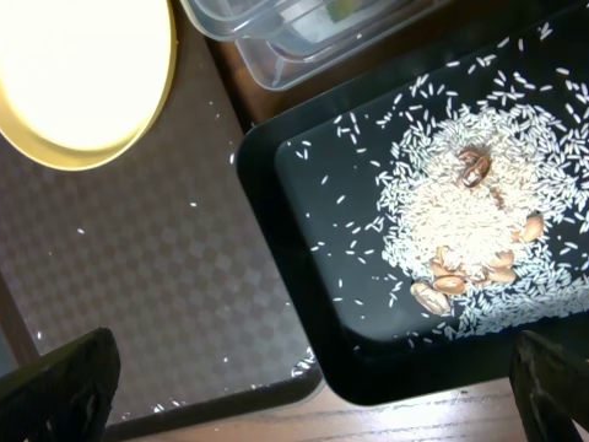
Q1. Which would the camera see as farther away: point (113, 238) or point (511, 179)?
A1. point (113, 238)

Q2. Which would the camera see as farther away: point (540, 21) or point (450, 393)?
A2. point (450, 393)

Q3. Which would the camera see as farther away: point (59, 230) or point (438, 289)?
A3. point (59, 230)

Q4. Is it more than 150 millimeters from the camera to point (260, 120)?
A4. yes

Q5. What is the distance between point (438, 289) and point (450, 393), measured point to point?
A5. 77 millimeters

